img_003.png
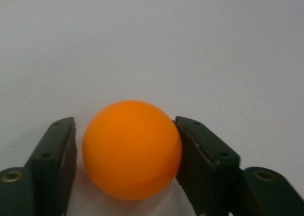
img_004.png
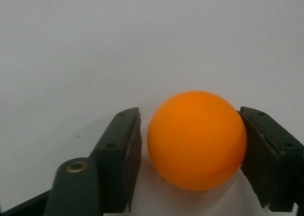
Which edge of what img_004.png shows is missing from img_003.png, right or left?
left
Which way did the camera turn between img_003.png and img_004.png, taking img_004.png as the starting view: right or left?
right
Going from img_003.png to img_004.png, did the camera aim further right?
no
